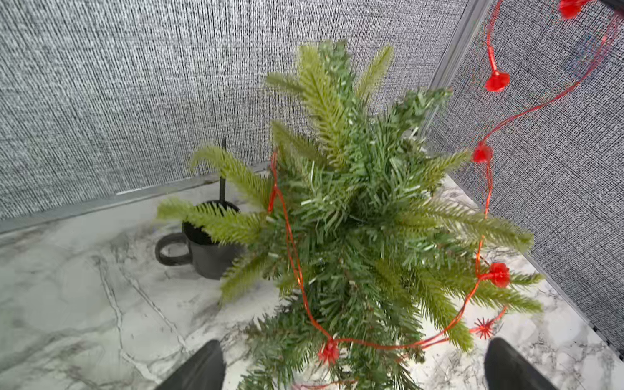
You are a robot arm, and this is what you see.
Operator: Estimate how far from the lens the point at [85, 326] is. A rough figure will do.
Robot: around 0.42 m
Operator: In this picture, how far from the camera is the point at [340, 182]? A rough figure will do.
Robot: around 0.22 m
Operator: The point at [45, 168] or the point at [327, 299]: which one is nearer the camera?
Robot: the point at [327, 299]
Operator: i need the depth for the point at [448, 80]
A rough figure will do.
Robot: around 0.74 m
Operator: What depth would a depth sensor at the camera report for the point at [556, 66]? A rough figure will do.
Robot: around 0.52 m
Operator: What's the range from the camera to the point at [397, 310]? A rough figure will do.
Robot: around 0.25 m
